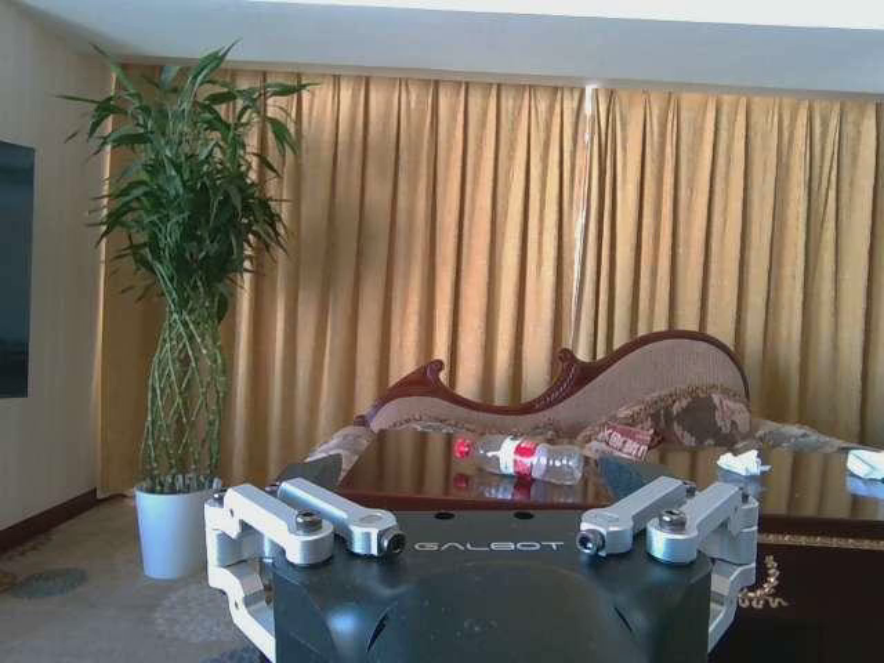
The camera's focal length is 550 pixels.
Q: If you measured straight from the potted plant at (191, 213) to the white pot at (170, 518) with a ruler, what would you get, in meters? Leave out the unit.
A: 1.19
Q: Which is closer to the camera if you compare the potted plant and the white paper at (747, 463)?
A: white paper
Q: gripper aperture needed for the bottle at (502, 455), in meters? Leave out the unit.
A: 0.06
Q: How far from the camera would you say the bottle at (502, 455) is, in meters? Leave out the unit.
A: 0.86
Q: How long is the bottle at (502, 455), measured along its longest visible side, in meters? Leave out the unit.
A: 0.22
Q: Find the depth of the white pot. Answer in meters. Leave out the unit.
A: 2.12
